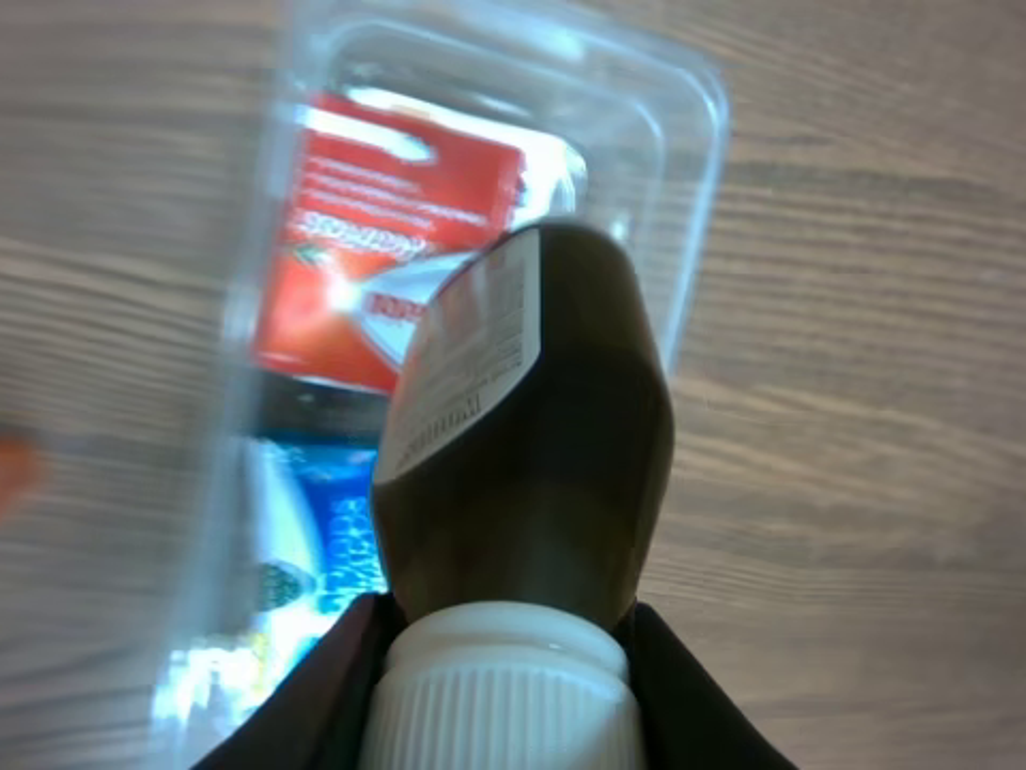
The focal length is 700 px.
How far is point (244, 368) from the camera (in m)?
0.292
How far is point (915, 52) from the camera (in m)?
0.327
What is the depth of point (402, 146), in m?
0.219
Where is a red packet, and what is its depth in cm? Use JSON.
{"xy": [405, 193], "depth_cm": 22.1}
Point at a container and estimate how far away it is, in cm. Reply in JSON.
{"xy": [605, 97], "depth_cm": 30.2}
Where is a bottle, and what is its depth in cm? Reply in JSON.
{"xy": [477, 709], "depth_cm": 6.8}
